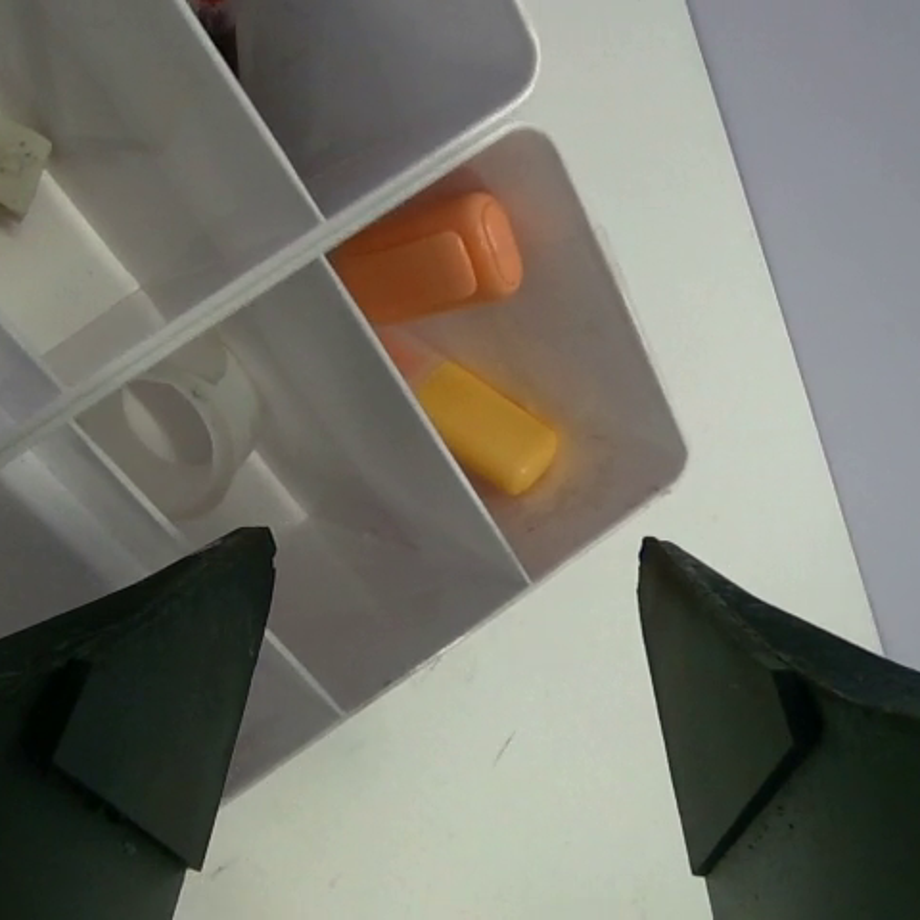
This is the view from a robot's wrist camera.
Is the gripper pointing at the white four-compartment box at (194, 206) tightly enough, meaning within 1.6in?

No

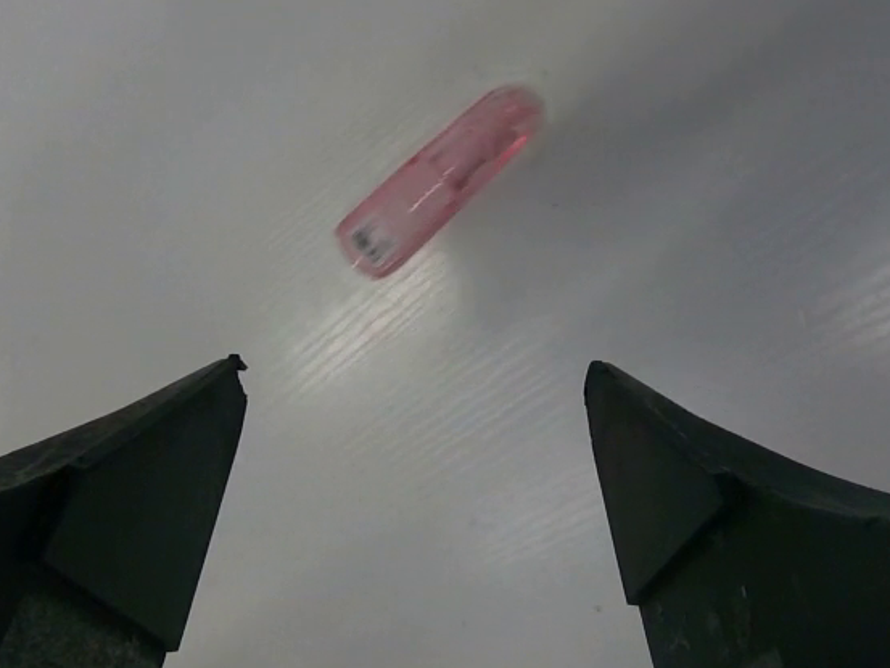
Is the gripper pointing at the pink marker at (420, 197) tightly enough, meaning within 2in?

Yes

